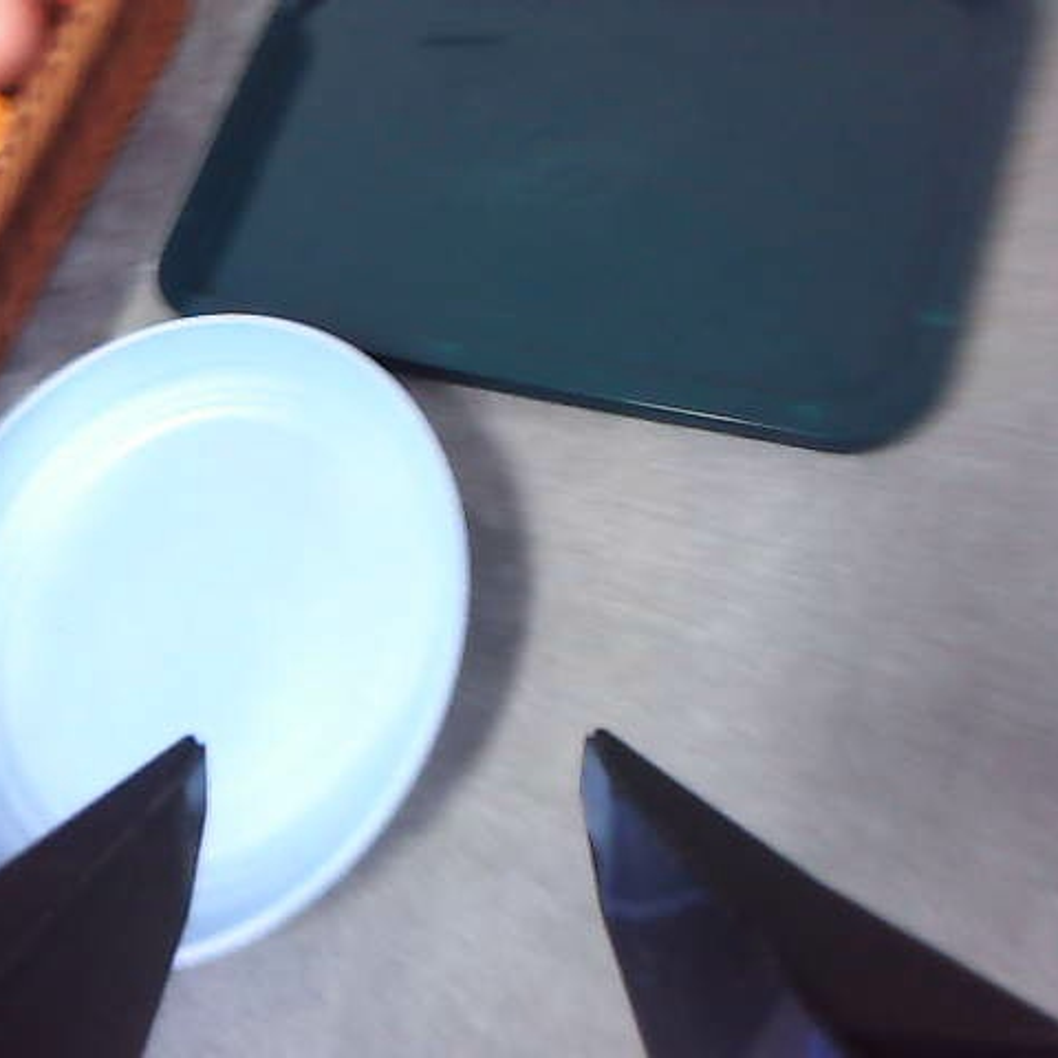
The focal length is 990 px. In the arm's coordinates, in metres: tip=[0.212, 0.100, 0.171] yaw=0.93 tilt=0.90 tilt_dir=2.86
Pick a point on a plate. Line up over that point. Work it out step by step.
Plate: pixel (206, 541)
Where the gripper would land: (634, 889)
Error right in the picture ≈ -0.130 m
Error up in the picture ≈ 0.113 m
Picture right, in the arm's axes = (cos(yaw), sin(yaw)) = (cos(0.93), sin(0.93)) = (0.598, 0.802)
Picture up, in the arm's axes = (-sin(yaw), cos(yaw)) = (-0.802, 0.598)
Move = error right × picture right + error up × picture up = -0.130 × (0.598, 0.802) + 0.113 × (-0.802, 0.598) = (-0.168, -0.037) m
Goal = tip + move = (0.212, 0.100) + (-0.168, -0.037) = (0.044, 0.063) m
Length of the move = √((-0.168)² + (-0.037)²) = 0.172 m
Already lined up (within 0.02 m)? 0.172 ≥ 0.02, so no
